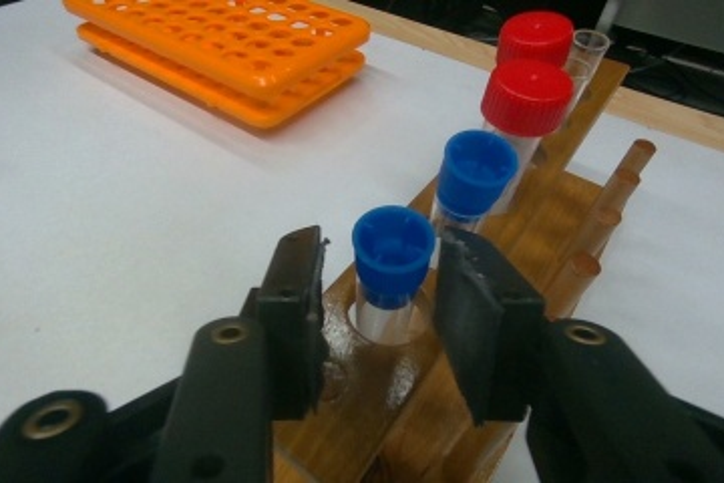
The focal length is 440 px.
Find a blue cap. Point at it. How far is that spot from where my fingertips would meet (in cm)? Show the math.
Where the fingertips would meet: pixel (371, 274), depth ≈ 11.2 cm
Blue cap: pixel (393, 232), depth ≈ 7.8 cm
Forward = object depth - fingertip depth = 7.8 - 11.2 = -3.4 cm
Right of the fingertips ≈ 0.1 cm
Down from the fingertips ≈ -1.0 cm
Total distance = sqrt(forward^2 + right^2 + down^2) = sqrt((-3.4)^2 + 0.1^2 + (-1.0)^2) = 3.5 cm
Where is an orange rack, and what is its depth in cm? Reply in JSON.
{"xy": [256, 55], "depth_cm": 29.4}
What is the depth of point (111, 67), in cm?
37.7
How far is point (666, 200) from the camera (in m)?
0.277
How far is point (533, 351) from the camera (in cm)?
7.2
